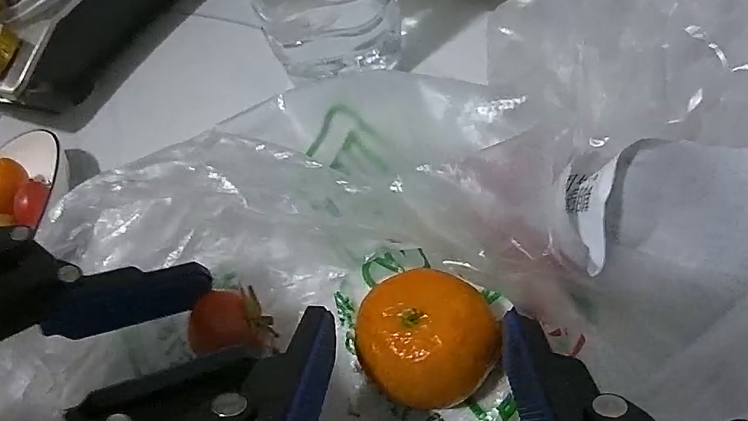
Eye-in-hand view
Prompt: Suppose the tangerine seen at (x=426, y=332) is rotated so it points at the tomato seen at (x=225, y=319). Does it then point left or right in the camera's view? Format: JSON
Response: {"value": "left"}

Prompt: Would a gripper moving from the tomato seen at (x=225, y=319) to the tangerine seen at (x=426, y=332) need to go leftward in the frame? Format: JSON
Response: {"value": "no"}

